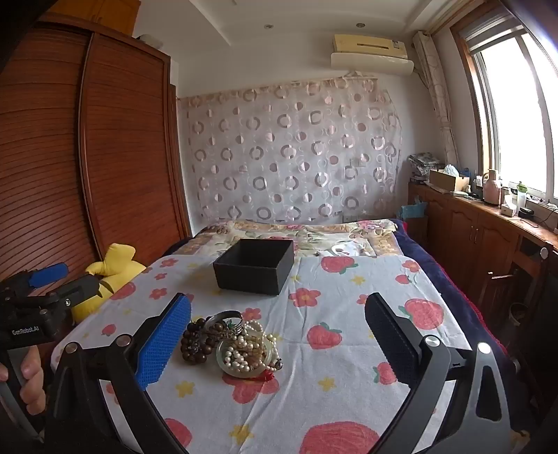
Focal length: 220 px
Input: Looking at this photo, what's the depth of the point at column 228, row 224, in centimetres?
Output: Around 152.3cm.
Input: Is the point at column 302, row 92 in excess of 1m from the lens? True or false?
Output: True
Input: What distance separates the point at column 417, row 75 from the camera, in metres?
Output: 1.475m.
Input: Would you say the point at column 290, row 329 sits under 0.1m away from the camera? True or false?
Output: False
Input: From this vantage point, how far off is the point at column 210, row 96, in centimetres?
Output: I'd estimate 189.7cm.
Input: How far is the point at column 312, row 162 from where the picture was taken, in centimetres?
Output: Maybe 203.4cm.
